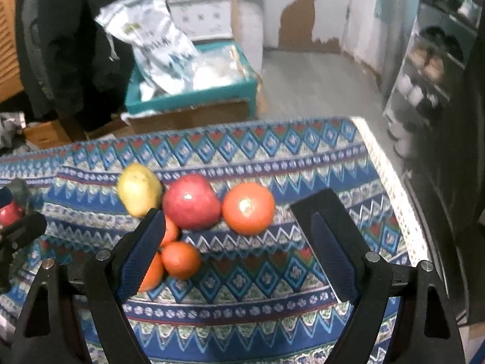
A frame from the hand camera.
Going left to right through the image, is the small orange at (x=248, y=206) the first of the yellow fruit at (x=138, y=187) and the small orange at (x=248, y=206) you would count? Answer in JSON.
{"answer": "no"}

Turn the picture a quarter turn clockwise: would the small orange at (x=248, y=206) be below or above the yellow fruit at (x=138, y=187)? Answer in JSON.
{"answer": "below"}

